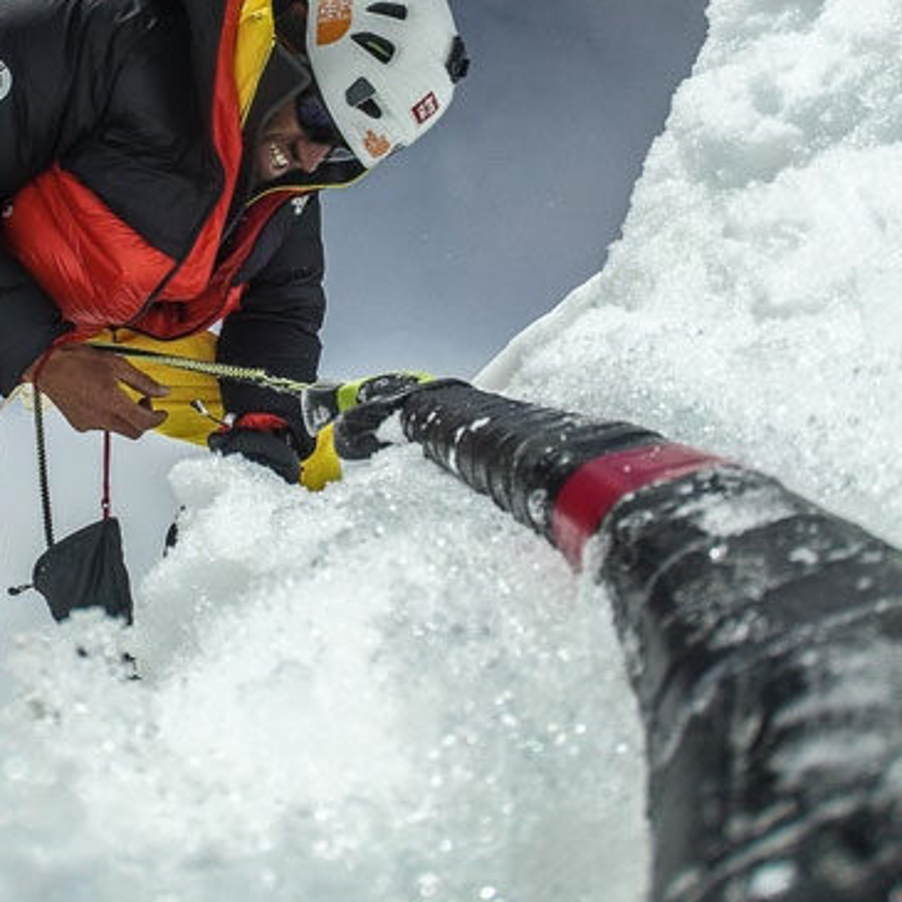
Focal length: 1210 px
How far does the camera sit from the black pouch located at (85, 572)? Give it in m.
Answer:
It's about 1.532 metres away.
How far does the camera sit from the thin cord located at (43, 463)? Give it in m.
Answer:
It's about 1.681 metres away.
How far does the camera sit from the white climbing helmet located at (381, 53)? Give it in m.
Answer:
It's about 1.698 metres away.
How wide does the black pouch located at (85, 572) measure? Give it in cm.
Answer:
Best guess: 11.9 centimetres.
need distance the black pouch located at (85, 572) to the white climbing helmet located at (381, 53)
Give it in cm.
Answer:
Straight line: 81.0 centimetres.
